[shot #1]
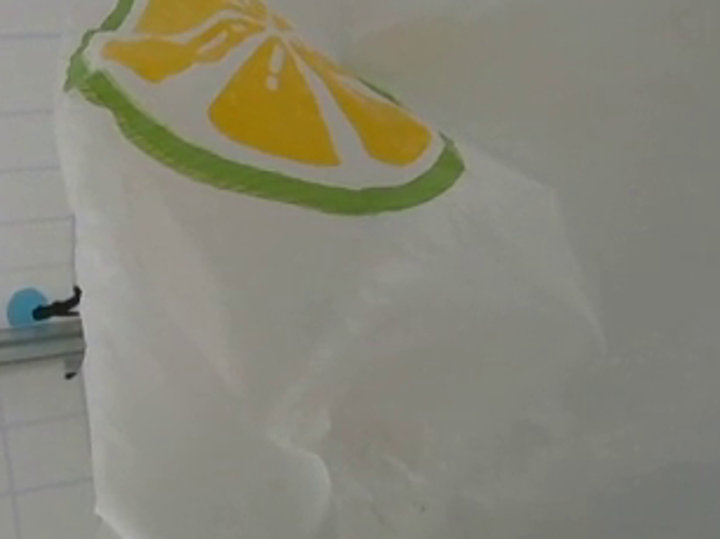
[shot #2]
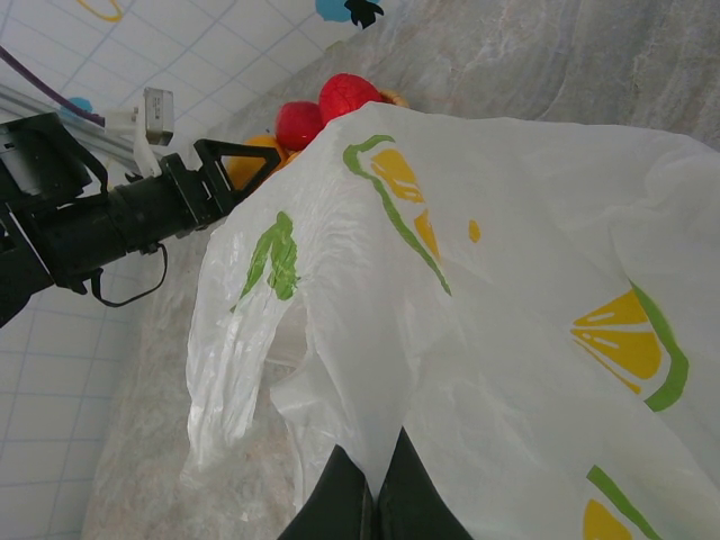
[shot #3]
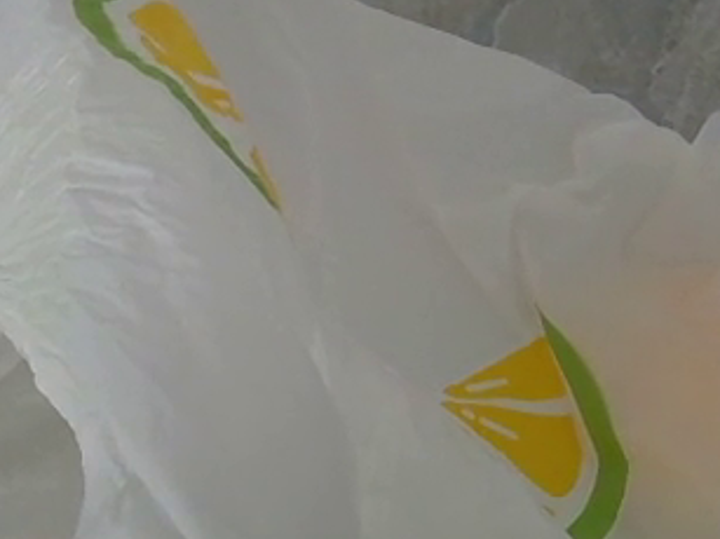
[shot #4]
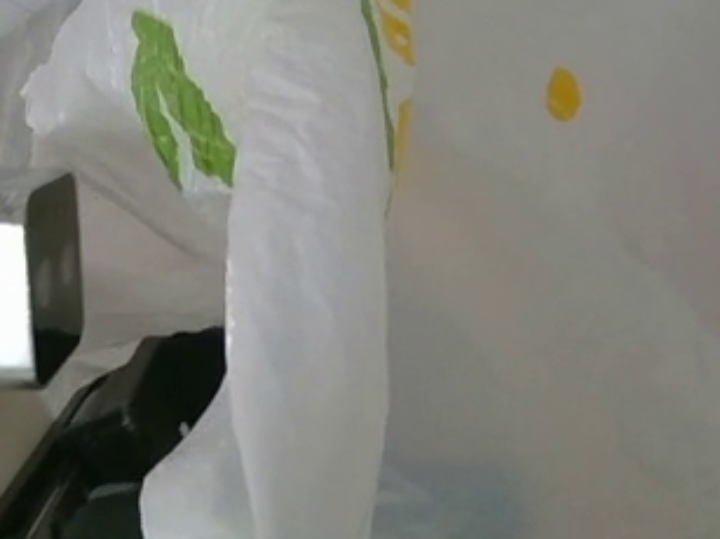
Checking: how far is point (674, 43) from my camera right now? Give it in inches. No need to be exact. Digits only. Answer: 10
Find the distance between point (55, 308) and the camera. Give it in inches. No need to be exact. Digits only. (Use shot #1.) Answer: 36
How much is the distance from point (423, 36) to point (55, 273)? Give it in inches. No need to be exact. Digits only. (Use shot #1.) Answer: 27
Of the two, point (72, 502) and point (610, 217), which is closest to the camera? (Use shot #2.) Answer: point (610, 217)
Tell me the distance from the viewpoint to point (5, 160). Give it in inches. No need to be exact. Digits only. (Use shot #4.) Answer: 28
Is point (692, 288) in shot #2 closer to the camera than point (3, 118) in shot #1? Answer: Yes.
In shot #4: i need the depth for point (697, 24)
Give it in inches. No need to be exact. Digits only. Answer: 10
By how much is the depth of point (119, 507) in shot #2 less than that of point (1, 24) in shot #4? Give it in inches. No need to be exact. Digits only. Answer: 8
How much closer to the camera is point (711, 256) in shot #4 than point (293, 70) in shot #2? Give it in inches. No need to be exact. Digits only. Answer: 15
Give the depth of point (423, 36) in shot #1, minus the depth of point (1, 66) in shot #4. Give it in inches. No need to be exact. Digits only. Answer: -21
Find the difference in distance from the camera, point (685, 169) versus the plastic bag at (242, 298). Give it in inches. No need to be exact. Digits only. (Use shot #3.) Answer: 7
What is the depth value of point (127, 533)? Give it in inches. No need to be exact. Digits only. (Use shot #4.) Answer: 6
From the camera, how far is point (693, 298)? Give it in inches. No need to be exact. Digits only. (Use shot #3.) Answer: 10
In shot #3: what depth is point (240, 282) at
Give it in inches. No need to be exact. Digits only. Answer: 4
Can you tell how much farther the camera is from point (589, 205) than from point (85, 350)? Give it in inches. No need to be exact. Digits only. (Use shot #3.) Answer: 6
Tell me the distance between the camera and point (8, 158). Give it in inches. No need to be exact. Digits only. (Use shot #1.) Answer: 28
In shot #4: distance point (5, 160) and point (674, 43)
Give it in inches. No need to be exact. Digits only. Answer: 23
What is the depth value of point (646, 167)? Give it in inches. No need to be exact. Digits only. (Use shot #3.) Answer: 10
